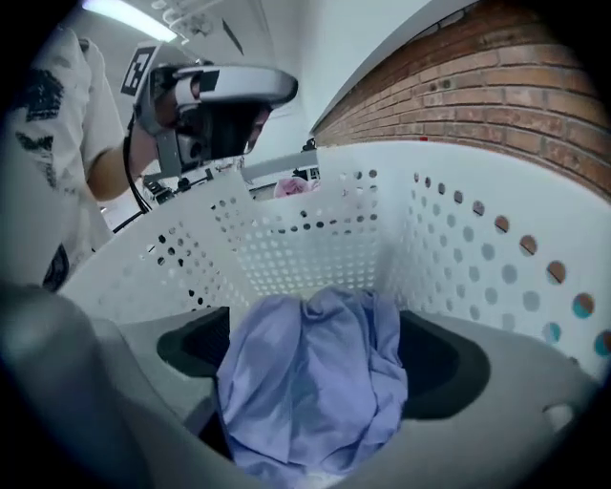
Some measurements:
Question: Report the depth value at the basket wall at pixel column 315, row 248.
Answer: 175 millimetres

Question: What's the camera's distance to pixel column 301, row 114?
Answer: 2994 millimetres

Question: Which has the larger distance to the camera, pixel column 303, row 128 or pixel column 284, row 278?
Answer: pixel column 303, row 128

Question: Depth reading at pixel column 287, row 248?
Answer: 176 millimetres

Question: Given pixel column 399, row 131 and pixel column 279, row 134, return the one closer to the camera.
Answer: pixel column 399, row 131

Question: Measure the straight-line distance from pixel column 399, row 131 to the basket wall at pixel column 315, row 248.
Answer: 893 millimetres

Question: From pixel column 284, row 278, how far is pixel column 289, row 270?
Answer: 18 millimetres

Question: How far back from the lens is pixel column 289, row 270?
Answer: 195 millimetres

